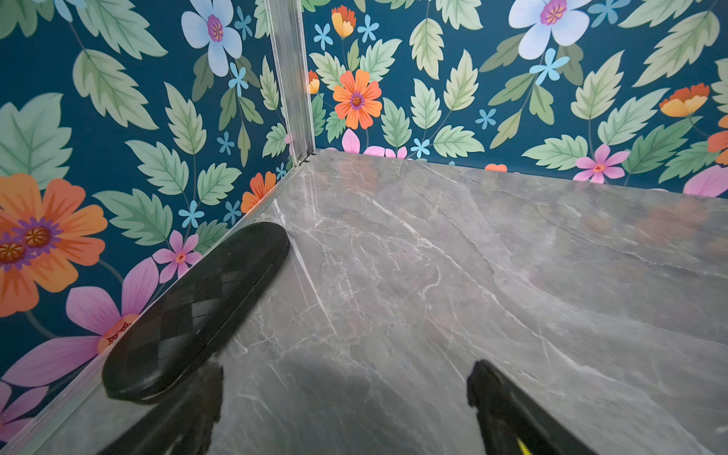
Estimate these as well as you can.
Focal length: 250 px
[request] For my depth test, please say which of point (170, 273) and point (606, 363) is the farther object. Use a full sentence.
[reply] Looking at point (170, 273) and point (606, 363), the one further back is point (170, 273).
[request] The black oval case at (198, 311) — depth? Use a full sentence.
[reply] In this image, the depth of the black oval case at (198, 311) is roughly 17.8 cm.
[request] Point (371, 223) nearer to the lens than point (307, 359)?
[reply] No.
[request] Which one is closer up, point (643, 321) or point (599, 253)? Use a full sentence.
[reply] Of the two, point (643, 321) and point (599, 253), the one nearest the camera is point (643, 321).
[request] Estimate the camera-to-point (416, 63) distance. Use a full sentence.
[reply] Seen from the camera, point (416, 63) lies at a depth of 37.0 cm.
